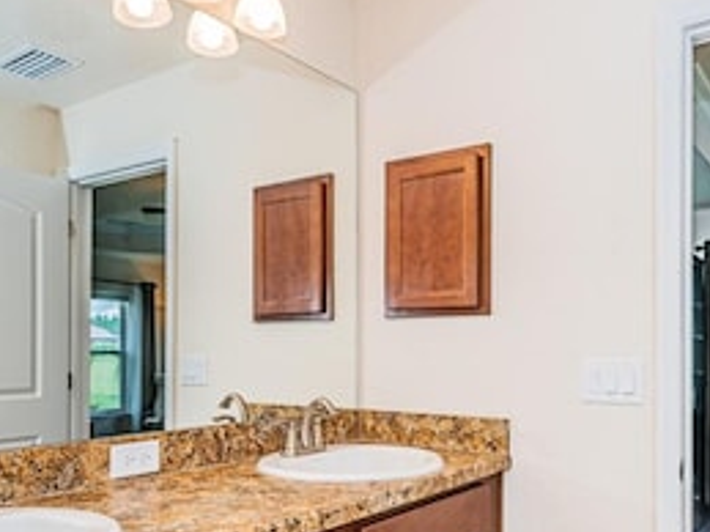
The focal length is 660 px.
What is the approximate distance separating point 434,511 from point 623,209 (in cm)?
91

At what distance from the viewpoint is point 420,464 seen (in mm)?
1703

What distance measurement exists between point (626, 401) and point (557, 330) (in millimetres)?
269

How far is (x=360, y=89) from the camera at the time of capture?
7.58 feet

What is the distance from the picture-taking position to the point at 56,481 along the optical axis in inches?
56.0

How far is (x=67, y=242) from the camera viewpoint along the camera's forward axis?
1605 millimetres

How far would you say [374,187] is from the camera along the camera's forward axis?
2.22 m

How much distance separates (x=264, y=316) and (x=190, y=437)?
1.46ft

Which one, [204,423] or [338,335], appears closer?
[204,423]

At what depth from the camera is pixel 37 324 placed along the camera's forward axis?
1.53m

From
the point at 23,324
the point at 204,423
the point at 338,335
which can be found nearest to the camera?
the point at 23,324

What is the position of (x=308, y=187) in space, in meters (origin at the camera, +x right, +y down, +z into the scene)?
(-0.13, -0.22, 2.18)

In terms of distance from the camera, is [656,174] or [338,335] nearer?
[656,174]

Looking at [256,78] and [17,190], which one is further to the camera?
[256,78]

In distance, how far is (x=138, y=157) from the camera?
1777 millimetres

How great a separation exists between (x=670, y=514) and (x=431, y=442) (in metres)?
0.72

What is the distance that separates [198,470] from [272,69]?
1175mm

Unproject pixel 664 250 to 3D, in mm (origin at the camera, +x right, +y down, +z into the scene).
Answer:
(775, -30, 1581)

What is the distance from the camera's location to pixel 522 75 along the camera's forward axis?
1.93 m

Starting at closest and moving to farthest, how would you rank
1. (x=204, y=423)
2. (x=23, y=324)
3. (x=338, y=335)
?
(x=23, y=324) → (x=204, y=423) → (x=338, y=335)

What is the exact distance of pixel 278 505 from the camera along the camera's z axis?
1.23m

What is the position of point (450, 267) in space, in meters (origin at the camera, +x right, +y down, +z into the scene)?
(0.30, 0.02, 1.96)

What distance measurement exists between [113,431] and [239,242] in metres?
0.66
